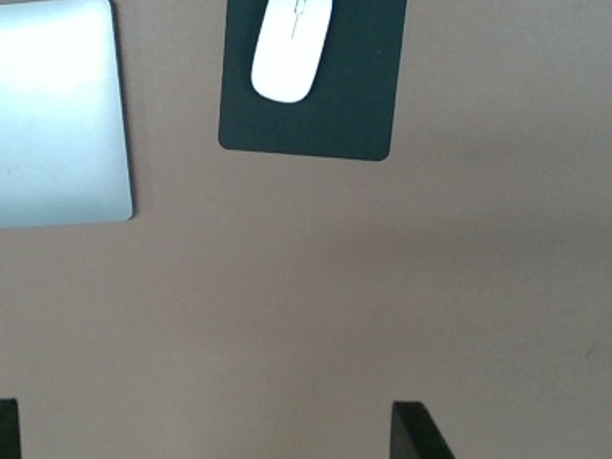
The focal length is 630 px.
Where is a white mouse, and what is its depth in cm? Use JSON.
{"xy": [295, 25], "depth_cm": 56.2}
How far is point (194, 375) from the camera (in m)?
0.658
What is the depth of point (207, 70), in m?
0.597
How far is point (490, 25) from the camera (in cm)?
58.0
